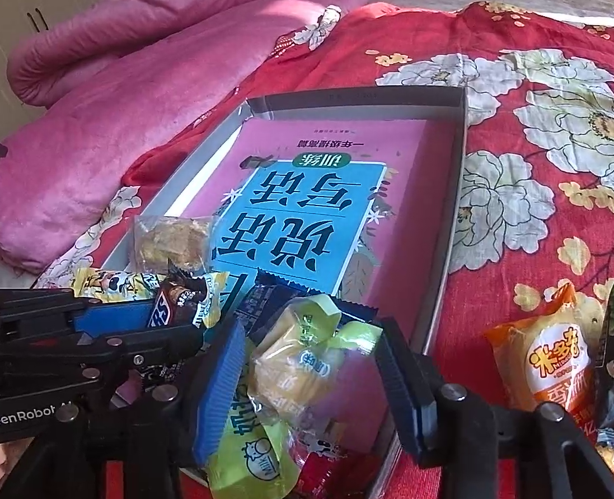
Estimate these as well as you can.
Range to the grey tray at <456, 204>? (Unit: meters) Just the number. 0.162
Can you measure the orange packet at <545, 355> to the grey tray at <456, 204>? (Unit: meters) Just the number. 0.087
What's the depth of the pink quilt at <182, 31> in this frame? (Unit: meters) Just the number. 0.578
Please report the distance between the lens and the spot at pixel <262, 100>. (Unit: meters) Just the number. 0.331
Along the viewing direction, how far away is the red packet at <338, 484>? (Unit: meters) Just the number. 0.111
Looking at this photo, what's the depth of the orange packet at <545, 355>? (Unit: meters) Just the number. 0.105
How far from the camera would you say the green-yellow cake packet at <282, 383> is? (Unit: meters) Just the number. 0.103
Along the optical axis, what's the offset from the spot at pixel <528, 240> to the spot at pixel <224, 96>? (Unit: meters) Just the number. 0.271
